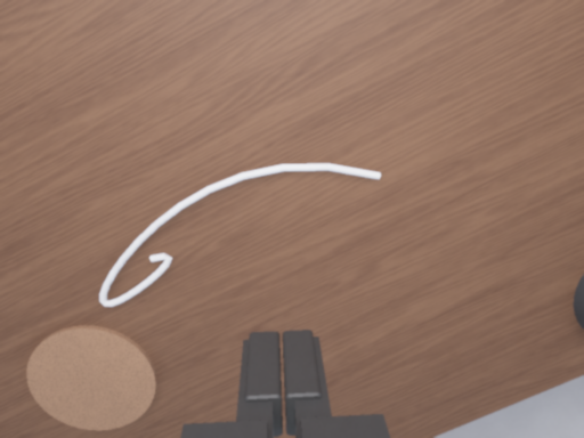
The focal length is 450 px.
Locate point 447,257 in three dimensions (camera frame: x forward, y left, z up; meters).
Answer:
(0.328, -0.113, -0.028)

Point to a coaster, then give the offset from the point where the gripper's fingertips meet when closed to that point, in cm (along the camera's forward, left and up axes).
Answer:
(91, 378), offset (21.6, 15.0, -8.4)

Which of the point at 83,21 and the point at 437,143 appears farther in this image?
the point at 437,143

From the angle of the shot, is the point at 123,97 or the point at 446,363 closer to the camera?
the point at 123,97

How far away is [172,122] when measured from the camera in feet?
0.939

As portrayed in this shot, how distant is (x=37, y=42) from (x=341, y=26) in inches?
7.11

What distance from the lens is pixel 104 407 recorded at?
0.356 meters

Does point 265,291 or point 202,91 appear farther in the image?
point 265,291

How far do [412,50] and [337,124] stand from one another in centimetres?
6.3

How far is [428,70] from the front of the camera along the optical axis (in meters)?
0.282

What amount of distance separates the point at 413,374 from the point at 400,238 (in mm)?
121

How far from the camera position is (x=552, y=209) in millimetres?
319

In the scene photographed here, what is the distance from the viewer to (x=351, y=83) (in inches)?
11.14

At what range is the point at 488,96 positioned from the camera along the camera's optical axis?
290mm

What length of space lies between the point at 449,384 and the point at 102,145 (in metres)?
0.320

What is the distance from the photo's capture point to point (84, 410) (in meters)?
0.356

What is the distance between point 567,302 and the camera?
0.347 metres

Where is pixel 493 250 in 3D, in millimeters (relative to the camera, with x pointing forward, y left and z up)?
(328, -146, -23)
